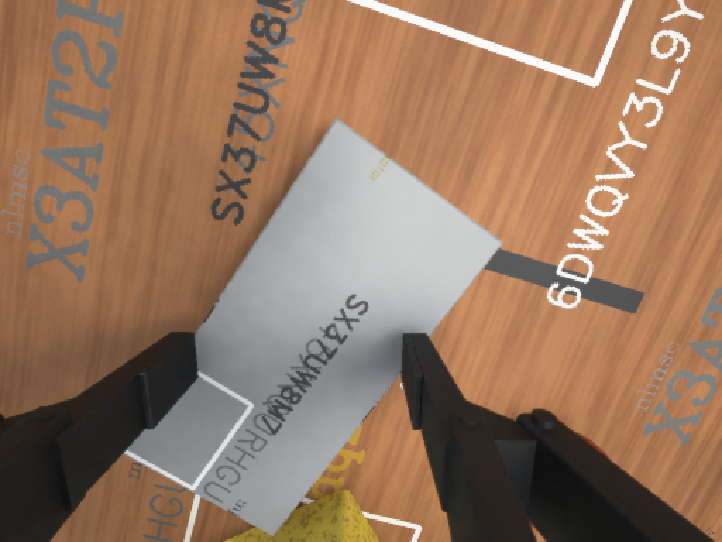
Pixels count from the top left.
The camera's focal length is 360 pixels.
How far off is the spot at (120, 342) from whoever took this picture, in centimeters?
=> Approx. 14.6 cm
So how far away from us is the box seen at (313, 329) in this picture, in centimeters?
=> Approx. 12.5 cm
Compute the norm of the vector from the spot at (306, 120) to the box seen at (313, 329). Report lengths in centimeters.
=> Approx. 7.5 cm
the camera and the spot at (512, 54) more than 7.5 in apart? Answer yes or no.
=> No
